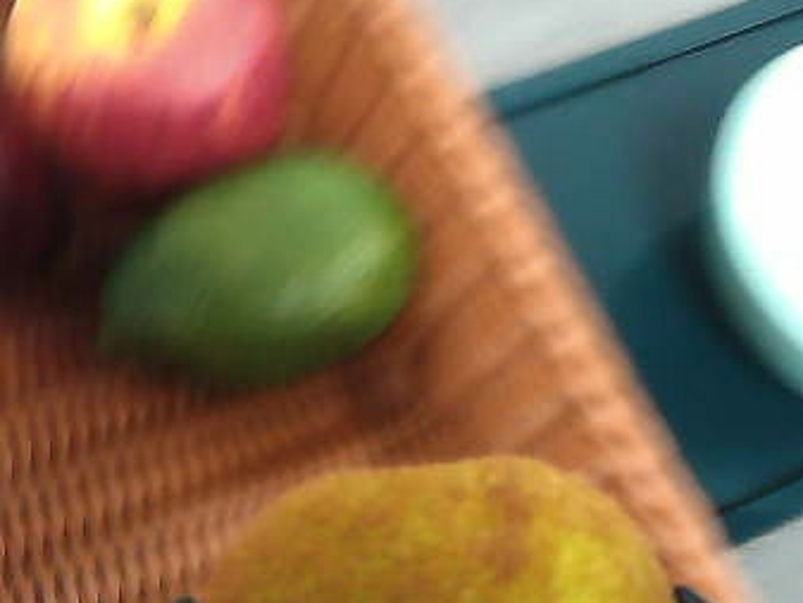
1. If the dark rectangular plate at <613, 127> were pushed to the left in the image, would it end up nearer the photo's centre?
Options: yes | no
yes
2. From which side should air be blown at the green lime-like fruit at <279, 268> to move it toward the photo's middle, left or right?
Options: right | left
left
